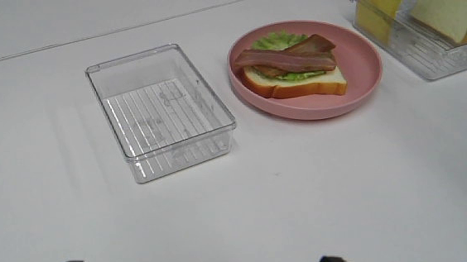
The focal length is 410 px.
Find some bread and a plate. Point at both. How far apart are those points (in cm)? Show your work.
Bread: at (329, 83), depth ≈ 54.5 cm
Plate: at (357, 57), depth ≈ 58.9 cm
Offset in the image plane ≈ 7.0 cm
Depth offset = 58.9 - 54.5 = 4.4 cm
Total distance = sqrt(offset in the image plane^2 + depth offset^2) = sqrt(7.0^2 + 4.4^2) = 8.3 cm
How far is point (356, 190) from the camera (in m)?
0.455
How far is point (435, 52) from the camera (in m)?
0.547
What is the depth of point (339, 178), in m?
0.467
